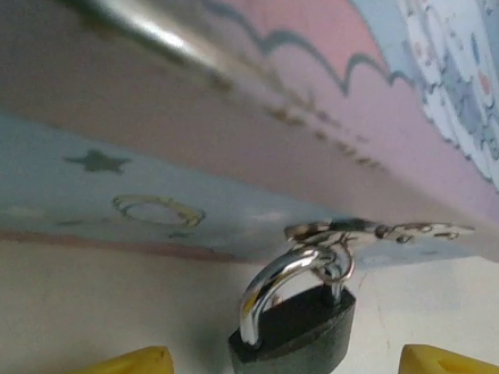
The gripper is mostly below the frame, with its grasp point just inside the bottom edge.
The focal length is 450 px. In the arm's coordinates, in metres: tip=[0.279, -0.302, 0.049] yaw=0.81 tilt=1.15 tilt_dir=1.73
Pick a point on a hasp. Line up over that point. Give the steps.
Hasp: pixel (374, 232)
Going straight down, the gripper lands at: (236, 369)
Gap right in the image: about 0.004 m
Gap up in the image: about 0.027 m
Image right, in the arm's axes = (cos(yaw), sin(yaw)) = (cos(0.81), sin(0.81)) = (0.689, 0.724)
Image up, in the arm's axes = (-sin(yaw), cos(yaw)) = (-0.724, 0.689)
Move = gap right * image right + gap up * image up = 0.004 * (0.689, 0.724) + 0.027 * (-0.724, 0.689) = (-0.017, 0.021) m
New position = tip + move = (0.279, -0.302) + (-0.017, 0.021) = (0.262, -0.281) m
Distance to move = sqrt((-0.017)^2 + 0.021^2) = 0.027 m
Lined up already (within 0.02 m)? 0.027 >= 0.02, so no
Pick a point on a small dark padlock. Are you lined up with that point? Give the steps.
Small dark padlock: pixel (294, 340)
Going straight down, the gripper lands at: (236, 369)
Gap right in the image: about 0.011 m
Gap up in the image: about 0.007 m
Image right, in the arm's axes = (cos(yaw), sin(yaw)) = (cos(0.81), sin(0.81)) = (0.689, 0.724)
Image up, in the arm's axes = (-sin(yaw), cos(yaw)) = (-0.724, 0.689)
Move = gap right * image right + gap up * image up = 0.011 * (0.689, 0.724) + 0.007 * (-0.724, 0.689) = (0.003, 0.013) m
New position = tip + move = (0.279, -0.302) + (0.003, 0.013) = (0.282, -0.289) m
Distance to move = sqrt(0.003^2 + 0.013^2) = 0.013 m
Lined up (within 0.02 m)? 0.013 < 0.02, so yes
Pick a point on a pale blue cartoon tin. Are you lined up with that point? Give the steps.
Pale blue cartoon tin: pixel (255, 56)
Going straight down, the gripper lands at: (236, 369)
Gap right in the image: about -0.055 m (measured in the arm's xy plane; from this camera angle, the point appears right of the landing spot)
Gap up in the image: about 0.026 m
Image right, in the arm's axes = (cos(yaw), sin(yaw)) = (cos(0.81), sin(0.81)) = (0.689, 0.724)
Image up, in the arm's axes = (-sin(yaw), cos(yaw)) = (-0.724, 0.689)
Move = gap right * image right + gap up * image up = -0.055 * (0.689, 0.724) + 0.026 * (-0.724, 0.689) = (-0.057, -0.022) m
New position = tip + move = (0.279, -0.302) + (-0.057, -0.022) = (0.222, -0.324) m
Distance to move = sqrt((-0.057)^2 + (-0.022)^2) = 0.061 m
Lined up (within 0.02 m)? 0.061 >= 0.02, so no
